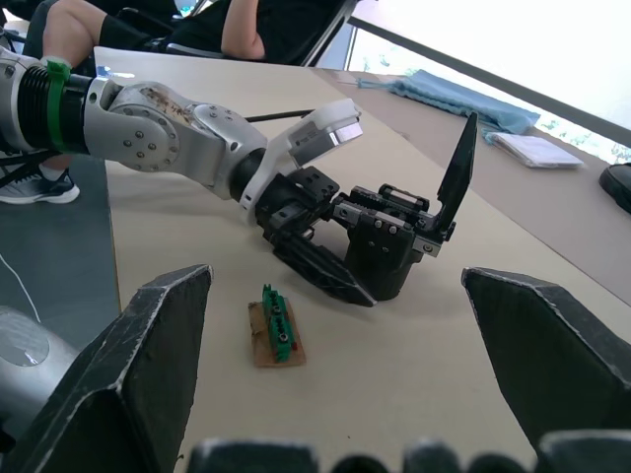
- camera distance: the seated person @ (246, 24) less than the surface at (527, 87)? (yes/no)
- no
- checking depth order, the surface at (264, 368) or the surface at (605, 124) nearer the camera?
- the surface at (264, 368)
- What's the range from the camera to the surface at (362, 279)? Report lengths in centimeters.
- 26.7 cm
- Camera-to-surface at (517, 346) range? Report lengths in centimeters.
- 8.0 cm
- The surface at (392, 39) or the surface at (545, 268), which one's closer?
- the surface at (545, 268)
- In the actual world, the surface at (545, 268) is how far from the seated person @ (246, 24)? Report lengths in centimeters.
- 108.5 cm
- Please determine how far apart the surface at (517, 346) and the surface at (264, 368) are. Report lengths in centimeters.
- 15.6 cm
